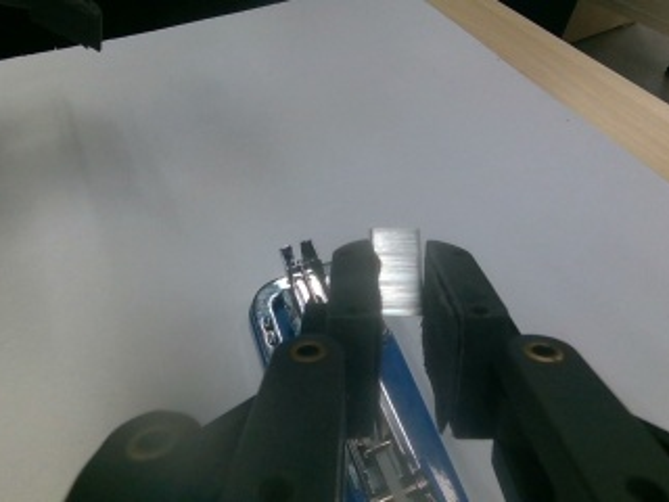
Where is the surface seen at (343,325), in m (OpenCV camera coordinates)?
(0.002, 0.013, 0.077)

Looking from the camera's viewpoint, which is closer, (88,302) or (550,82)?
(88,302)

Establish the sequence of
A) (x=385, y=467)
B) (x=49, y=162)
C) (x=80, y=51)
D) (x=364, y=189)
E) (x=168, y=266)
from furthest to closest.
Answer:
(x=80, y=51) > (x=49, y=162) > (x=364, y=189) > (x=168, y=266) > (x=385, y=467)

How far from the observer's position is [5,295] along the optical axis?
9.59 inches

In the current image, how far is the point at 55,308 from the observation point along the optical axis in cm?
23.6

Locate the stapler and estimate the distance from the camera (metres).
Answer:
[266, 314], 0.203 metres

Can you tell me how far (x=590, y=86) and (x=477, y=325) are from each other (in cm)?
37.6

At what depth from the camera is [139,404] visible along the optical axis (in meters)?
0.20

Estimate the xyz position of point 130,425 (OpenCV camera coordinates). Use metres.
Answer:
(-0.028, 0.024, 0.064)

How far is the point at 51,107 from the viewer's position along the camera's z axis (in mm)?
360

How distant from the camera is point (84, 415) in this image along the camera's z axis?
19.8cm

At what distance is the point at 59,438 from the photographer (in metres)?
0.19

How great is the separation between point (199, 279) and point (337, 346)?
7.16 inches

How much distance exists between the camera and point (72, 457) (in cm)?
18.7

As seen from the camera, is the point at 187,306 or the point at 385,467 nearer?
the point at 385,467

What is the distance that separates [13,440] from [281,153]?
20.4 centimetres

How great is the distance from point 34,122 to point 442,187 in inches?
12.00

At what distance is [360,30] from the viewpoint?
0.41 meters
